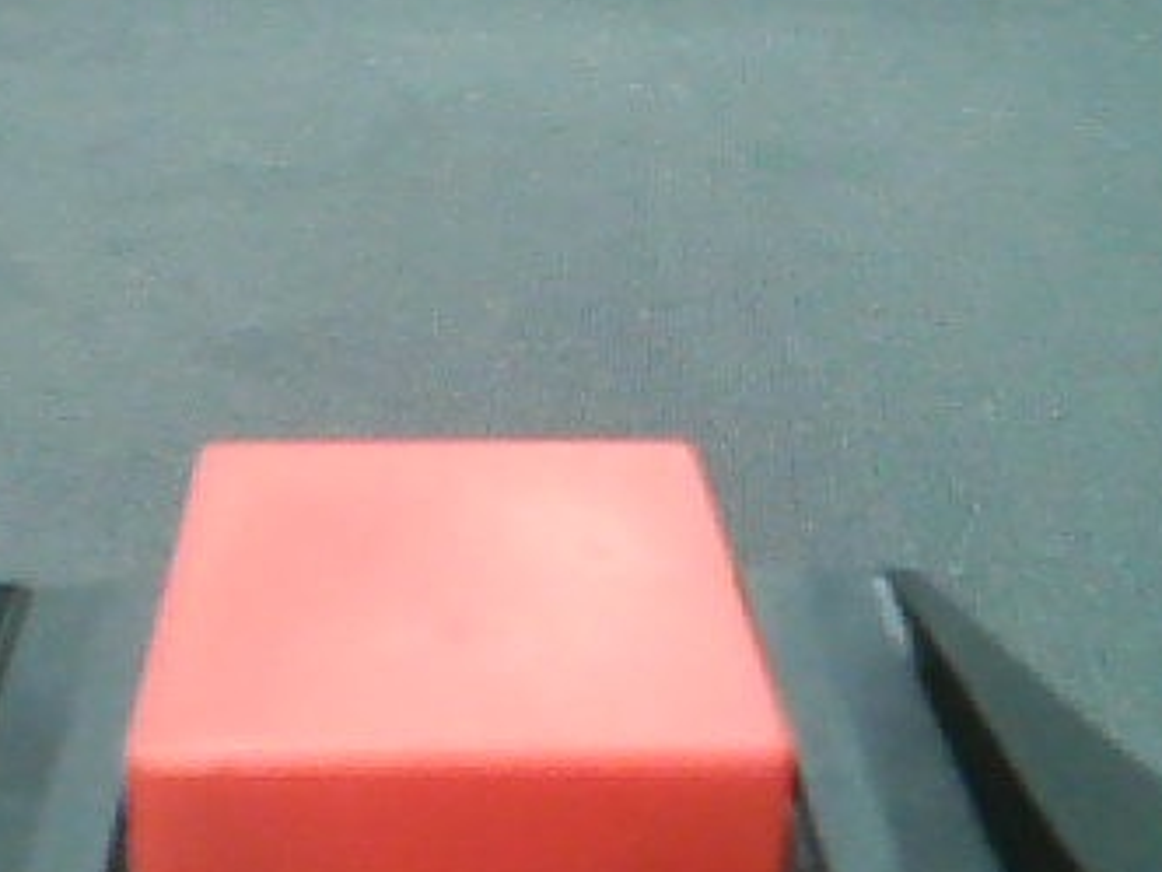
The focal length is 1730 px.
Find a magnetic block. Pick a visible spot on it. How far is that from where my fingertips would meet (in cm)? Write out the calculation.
Where the fingertips would meet: at (428, 655), depth: about 12.0 cm
Magnetic block: at (453, 807), depth: about 8.5 cm
Ahead = object depth - fingertip depth = 8.5 - 12.0 = -3.5 cm
Right of the fingertips: about 0.1 cm
Down from the fingertips: about -0.1 cm
Distance = sqrt(ahead^2 + right^2 + down^2) = sqrt((-3.5)^2 + 0.1^2 + (-0.1)^2) = 3.5 cm
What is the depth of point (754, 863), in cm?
9.0
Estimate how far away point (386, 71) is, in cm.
80.7
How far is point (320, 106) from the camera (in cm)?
77.3
